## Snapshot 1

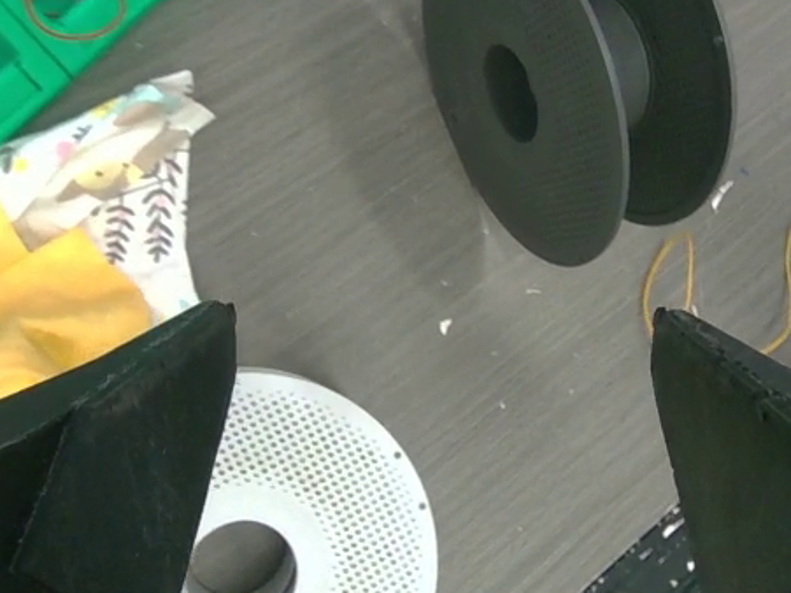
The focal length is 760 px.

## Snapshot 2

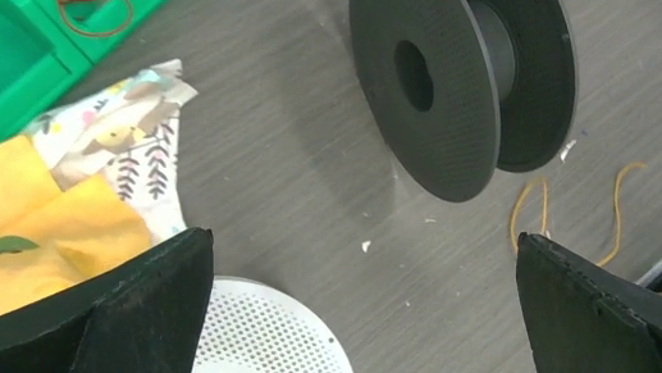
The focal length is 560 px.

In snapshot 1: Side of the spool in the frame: right.
